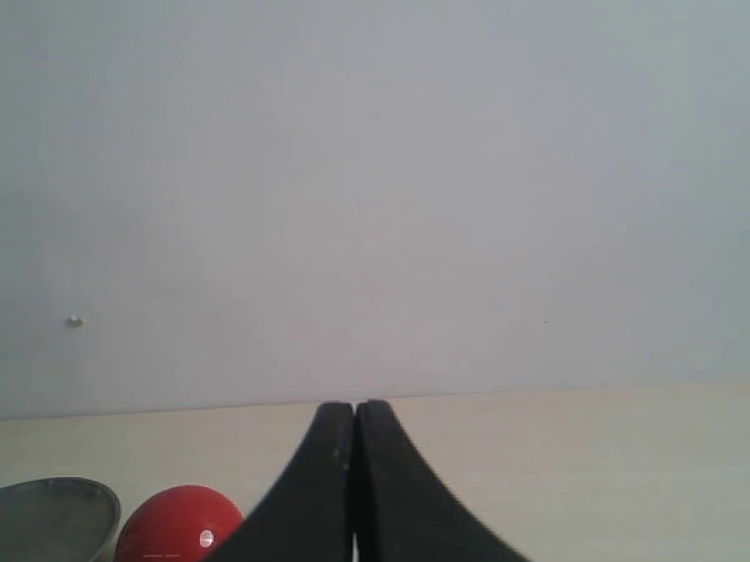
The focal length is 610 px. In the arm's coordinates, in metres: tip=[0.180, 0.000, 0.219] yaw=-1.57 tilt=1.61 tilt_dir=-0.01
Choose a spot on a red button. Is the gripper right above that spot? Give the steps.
Red button: at (175, 537)
Spot straight below the gripper: below the image
Offset right in the image: about -0.138 m
Offset up in the image: about 0.236 m
Image right, in the arm's axes = (cos(yaw), sin(yaw)) = (cos(-1.57), sin(-1.57)) = (0.001, -1.000)
Image up, in the arm's axes = (-sin(yaw), cos(yaw)) = (1.000, 0.001)
Move = offset right * image right + offset up * image up = -0.138 * (0.001, -1.000) + 0.236 * (1.000, 0.001) = (0.236, 0.138) m
Goal = tip + move = (0.180, 0.000) + (0.236, 0.138) = (0.416, 0.138) m
Distance to move = sqrt(0.236^2 + 0.138^2) = 0.273 m
Lined up (within 0.02 m)? 0.273 >= 0.02, so no
